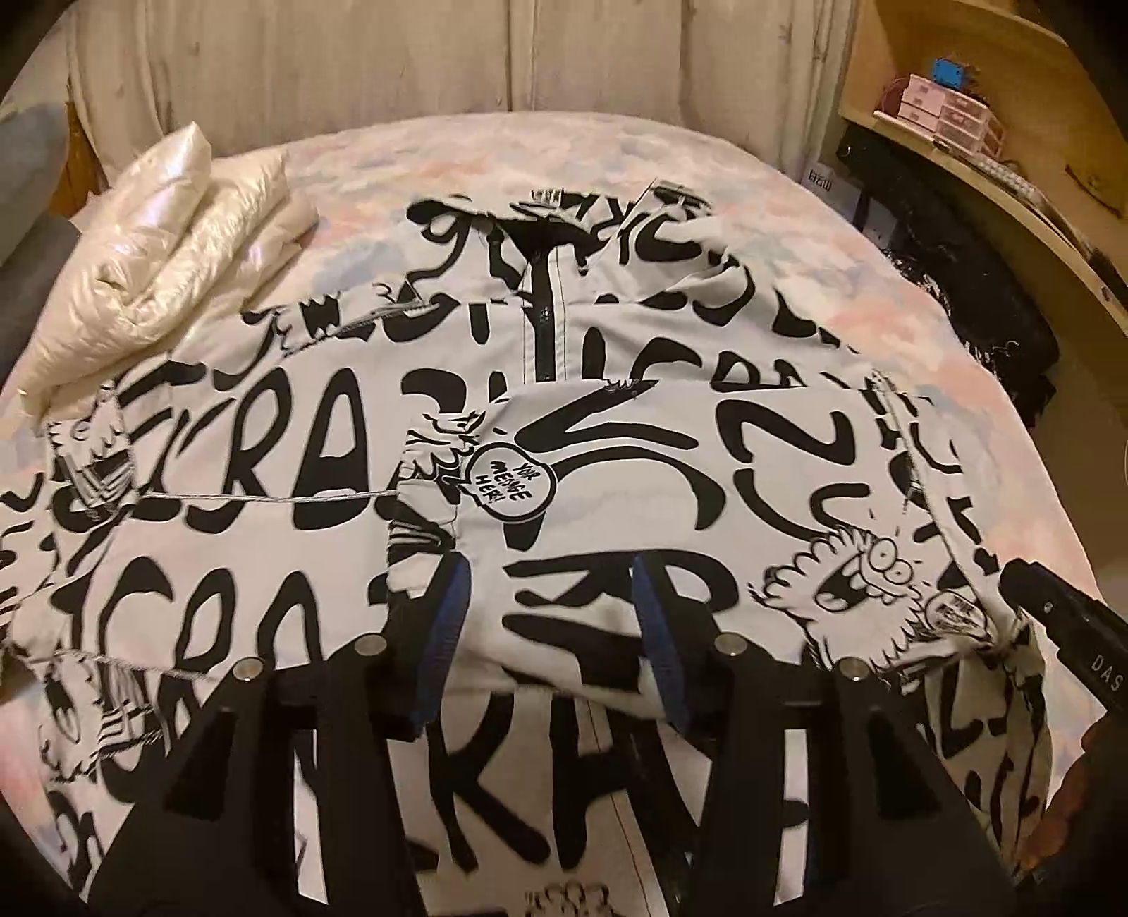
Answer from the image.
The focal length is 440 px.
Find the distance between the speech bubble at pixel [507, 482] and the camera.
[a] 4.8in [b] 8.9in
[b] 8.9in
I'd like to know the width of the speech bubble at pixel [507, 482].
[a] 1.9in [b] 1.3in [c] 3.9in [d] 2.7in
[a] 1.9in
